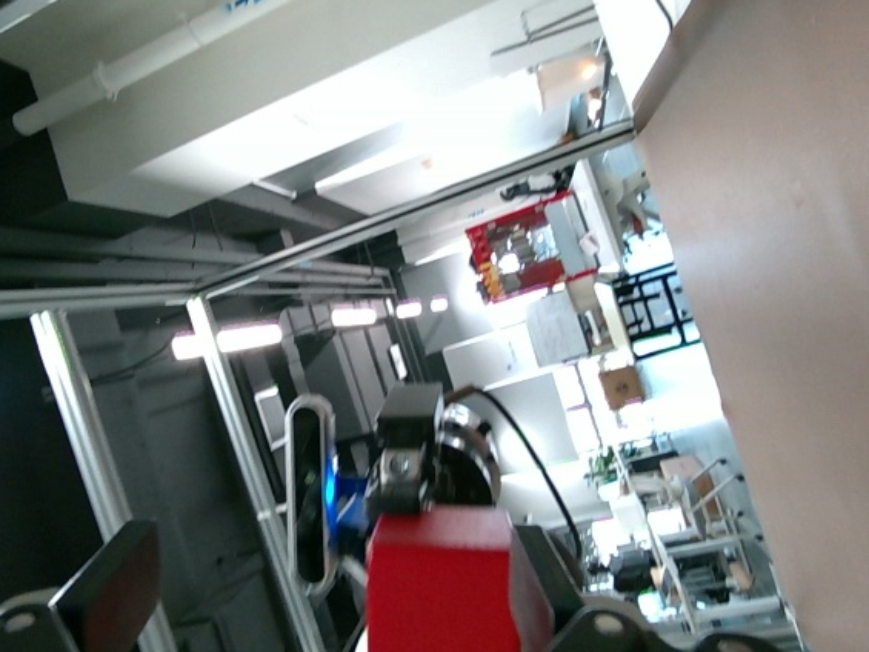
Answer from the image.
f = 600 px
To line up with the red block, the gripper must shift right.
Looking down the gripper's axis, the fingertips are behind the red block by 5.7 cm.
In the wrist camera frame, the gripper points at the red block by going down.
